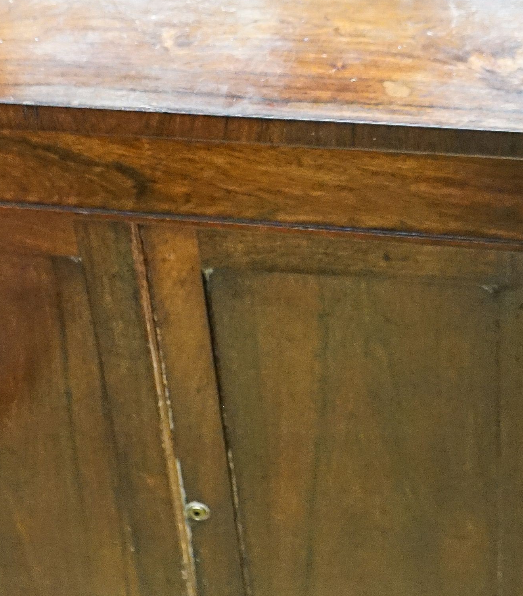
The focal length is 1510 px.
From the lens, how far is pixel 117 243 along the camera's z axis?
1471mm

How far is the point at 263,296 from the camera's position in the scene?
58.2 inches

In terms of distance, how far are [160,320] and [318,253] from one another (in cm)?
19

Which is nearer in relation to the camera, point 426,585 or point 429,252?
point 429,252

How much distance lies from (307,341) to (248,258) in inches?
4.4

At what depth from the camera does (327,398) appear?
1543 mm

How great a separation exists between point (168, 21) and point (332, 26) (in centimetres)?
16

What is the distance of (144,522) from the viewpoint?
1.72 m

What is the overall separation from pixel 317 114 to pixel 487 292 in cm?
26

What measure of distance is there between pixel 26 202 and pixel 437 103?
1.36ft

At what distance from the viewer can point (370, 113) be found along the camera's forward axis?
1.28 metres

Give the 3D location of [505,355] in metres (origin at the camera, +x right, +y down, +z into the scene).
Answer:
(0.23, 0.05, 1.46)

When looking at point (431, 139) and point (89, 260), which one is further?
point (89, 260)

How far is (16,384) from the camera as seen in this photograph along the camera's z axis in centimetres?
163

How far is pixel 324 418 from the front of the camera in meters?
1.56

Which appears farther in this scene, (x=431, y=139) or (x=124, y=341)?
(x=124, y=341)

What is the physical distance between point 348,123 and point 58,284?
0.40m

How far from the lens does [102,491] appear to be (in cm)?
171

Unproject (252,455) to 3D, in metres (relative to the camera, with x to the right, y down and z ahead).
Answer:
(-0.01, 0.17, 1.62)

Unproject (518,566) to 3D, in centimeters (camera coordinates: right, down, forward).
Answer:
(27, 28, 164)

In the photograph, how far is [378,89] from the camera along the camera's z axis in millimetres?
1310
